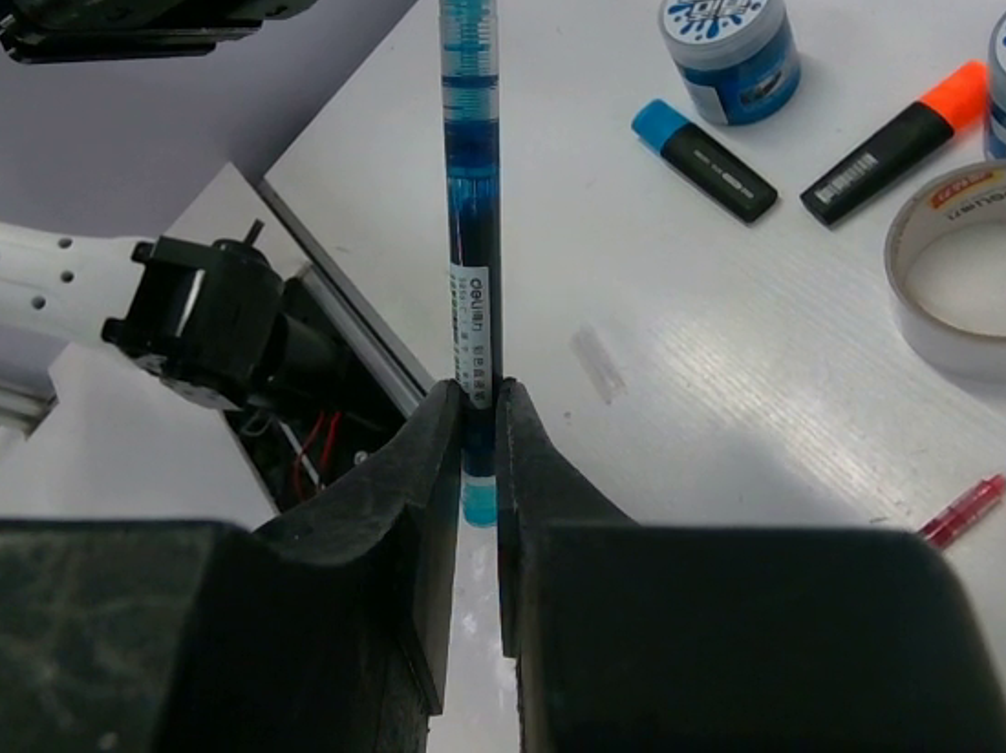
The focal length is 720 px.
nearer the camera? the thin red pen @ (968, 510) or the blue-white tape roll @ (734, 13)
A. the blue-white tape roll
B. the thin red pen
B
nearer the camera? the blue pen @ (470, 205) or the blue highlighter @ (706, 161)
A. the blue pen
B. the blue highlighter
A
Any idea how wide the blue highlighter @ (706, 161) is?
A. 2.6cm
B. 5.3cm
A
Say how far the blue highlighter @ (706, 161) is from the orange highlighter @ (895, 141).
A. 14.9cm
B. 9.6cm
B
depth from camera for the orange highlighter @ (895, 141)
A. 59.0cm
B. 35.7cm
B
